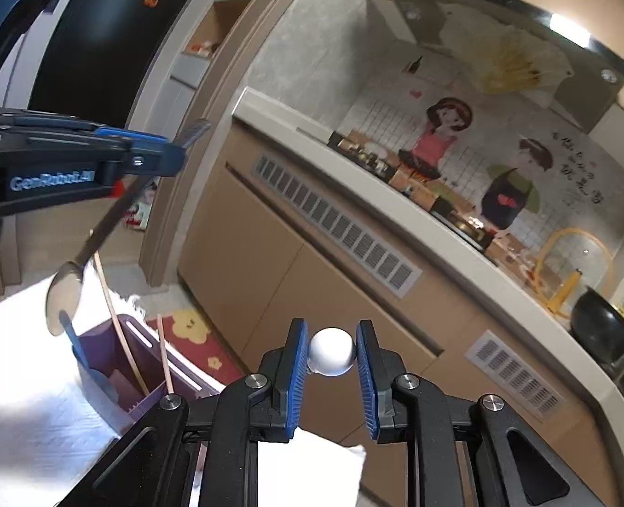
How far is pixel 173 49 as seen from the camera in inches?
58.84

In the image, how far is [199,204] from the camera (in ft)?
3.40

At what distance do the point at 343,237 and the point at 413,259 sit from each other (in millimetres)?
184

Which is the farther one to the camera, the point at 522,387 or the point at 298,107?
the point at 298,107

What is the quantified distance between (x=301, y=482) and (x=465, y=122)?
1.29 meters

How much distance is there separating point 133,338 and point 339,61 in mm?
1231

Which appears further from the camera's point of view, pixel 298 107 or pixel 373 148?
pixel 373 148

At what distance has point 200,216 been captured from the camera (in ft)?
3.41

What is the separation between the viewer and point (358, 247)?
671 mm

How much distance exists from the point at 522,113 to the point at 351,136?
0.82 metres

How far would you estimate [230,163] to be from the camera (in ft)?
3.04

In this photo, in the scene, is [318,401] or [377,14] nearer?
[318,401]

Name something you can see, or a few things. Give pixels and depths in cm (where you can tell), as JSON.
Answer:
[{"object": "blue utensil", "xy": [80, 355]}, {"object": "purple utensil caddy", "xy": [113, 354], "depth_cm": 26.5}, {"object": "white cloth-covered table", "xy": [30, 423]}]

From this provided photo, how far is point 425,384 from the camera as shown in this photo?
0.08 metres

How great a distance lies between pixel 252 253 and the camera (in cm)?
87.8

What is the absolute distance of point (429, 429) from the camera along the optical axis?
0.06 metres

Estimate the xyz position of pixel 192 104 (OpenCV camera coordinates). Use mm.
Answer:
(-439, -533, 857)

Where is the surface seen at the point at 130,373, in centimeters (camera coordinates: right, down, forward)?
(-23.2, 15.0, 28.1)
